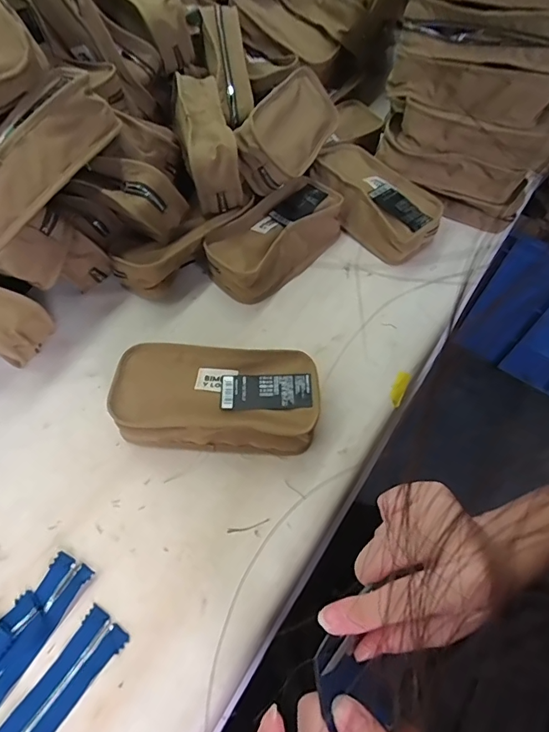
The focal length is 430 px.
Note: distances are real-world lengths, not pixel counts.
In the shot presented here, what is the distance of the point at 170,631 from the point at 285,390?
8.45 inches

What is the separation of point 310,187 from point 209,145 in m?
0.151

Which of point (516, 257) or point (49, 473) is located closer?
point (49, 473)

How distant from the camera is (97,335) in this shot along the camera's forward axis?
1.591ft

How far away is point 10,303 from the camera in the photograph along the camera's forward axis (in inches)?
15.92

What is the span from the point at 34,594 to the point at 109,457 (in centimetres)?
12.1

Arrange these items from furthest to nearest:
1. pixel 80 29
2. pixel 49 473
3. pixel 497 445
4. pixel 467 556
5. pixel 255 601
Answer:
pixel 497 445
pixel 80 29
pixel 49 473
pixel 255 601
pixel 467 556

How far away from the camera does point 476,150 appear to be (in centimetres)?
52.1

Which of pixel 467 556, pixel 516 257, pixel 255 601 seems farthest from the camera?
pixel 516 257

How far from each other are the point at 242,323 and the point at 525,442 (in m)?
1.160

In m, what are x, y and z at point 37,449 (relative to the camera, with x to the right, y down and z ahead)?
(-0.231, 0.081, 0.418)

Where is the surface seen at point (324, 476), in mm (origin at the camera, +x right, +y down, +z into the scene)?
(47, 102, 404)

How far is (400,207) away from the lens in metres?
0.533

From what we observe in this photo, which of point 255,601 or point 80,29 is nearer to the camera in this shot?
point 255,601

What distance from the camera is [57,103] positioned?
38.2 centimetres

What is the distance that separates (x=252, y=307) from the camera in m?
0.512

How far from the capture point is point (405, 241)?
1.686 feet

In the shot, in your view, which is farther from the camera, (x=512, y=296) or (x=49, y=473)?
(x=512, y=296)

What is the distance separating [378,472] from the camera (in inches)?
54.03

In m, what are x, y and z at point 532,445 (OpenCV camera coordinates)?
(0.769, 0.237, 1.302)

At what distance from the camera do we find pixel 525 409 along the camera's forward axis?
1.295 m

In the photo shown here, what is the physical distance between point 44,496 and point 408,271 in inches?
18.76

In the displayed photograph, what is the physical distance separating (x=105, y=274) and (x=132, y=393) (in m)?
0.199
